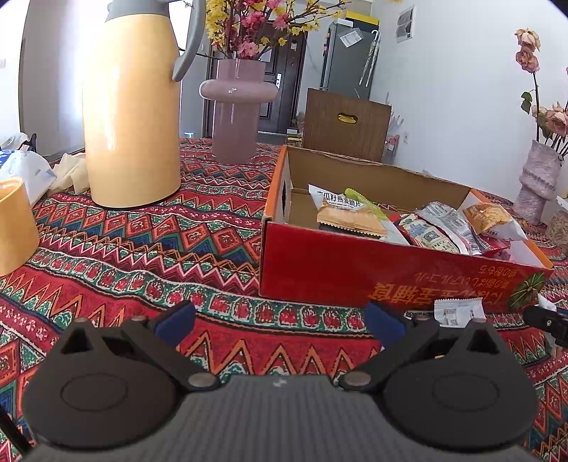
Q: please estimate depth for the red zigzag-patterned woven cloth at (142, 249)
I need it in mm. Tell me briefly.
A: Close to 236 mm.
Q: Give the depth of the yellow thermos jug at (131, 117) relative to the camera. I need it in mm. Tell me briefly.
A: Estimated at 246 mm.
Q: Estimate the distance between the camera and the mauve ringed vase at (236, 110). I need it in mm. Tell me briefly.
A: 437 mm or so.
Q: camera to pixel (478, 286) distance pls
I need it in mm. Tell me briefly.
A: Somewhere near 187 mm.
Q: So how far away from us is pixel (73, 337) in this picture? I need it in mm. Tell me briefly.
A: That's 65 mm.
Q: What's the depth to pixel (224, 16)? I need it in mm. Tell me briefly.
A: Around 309 mm.
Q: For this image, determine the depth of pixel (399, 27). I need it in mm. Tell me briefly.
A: Its depth is about 1652 mm.
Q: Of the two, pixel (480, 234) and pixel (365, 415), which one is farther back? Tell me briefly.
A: Pixel (480, 234) is more distant.
